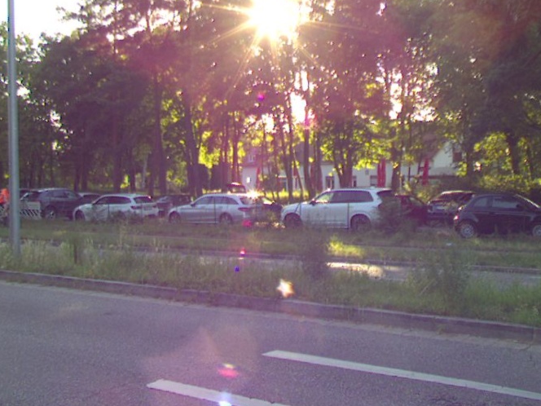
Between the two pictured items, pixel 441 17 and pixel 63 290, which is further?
pixel 441 17

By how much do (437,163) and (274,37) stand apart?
122 feet

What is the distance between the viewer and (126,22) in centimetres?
4995

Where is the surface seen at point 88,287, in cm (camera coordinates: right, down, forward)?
(-258, 116, 1144)

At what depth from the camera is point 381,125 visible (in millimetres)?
52993

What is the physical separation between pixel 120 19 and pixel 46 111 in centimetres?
1176

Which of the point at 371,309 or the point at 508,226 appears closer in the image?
the point at 371,309

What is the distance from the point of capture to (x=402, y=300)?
887 centimetres

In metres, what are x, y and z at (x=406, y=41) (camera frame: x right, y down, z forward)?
(7.97, -9.23, 48.14)

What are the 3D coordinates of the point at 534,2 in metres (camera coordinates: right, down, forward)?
(6.43, -4.75, 20.01)

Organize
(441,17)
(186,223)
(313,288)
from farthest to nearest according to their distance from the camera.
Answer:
(441,17), (186,223), (313,288)

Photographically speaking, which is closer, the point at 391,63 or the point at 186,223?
the point at 186,223

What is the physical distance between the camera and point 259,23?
45564 millimetres

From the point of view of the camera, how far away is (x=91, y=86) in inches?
2296

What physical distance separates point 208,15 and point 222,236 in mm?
21143

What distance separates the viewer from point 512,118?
24771mm

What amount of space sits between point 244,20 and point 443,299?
40.0 meters

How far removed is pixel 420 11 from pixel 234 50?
11644 mm

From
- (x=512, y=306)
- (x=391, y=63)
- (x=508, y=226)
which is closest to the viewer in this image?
(x=512, y=306)

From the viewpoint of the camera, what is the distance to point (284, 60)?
47.3 metres

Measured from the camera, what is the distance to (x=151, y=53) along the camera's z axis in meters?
49.4

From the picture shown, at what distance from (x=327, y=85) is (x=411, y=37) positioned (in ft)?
22.8

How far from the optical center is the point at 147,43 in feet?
180
